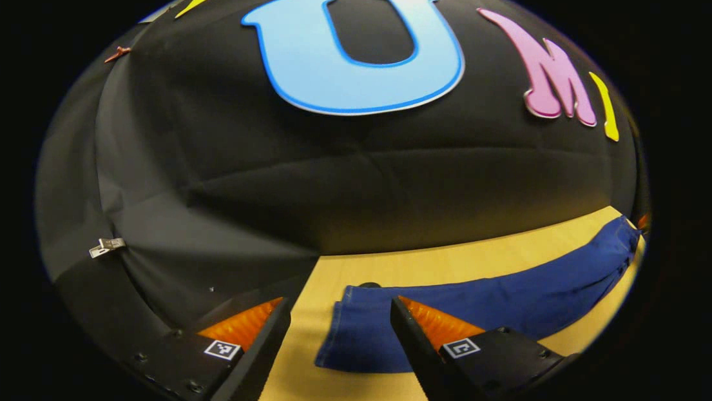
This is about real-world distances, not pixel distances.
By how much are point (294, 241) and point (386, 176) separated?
0.33 meters

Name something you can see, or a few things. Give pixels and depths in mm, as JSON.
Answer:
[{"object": "small dark round grommet", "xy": [370, 285], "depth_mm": 505}]

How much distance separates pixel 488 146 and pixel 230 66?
59.4 cm

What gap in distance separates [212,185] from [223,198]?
0.170 ft

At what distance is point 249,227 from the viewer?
515 millimetres

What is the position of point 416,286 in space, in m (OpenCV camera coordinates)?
(0.158, 0.245, 0.466)

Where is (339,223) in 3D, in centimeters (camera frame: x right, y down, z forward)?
(-4.2, 6.6, 51.8)

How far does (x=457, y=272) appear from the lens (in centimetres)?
49.1

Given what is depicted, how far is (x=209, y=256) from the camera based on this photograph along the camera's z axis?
511 millimetres

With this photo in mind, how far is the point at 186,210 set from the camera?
47.3cm

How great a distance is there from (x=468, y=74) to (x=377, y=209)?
16.07 inches

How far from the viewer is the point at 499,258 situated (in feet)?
1.62

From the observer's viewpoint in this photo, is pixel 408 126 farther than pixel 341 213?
No

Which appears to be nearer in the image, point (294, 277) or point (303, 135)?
point (303, 135)

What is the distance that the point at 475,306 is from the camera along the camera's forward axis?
1.174 ft

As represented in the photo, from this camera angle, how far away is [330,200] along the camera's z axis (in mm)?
480

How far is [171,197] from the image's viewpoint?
0.45m
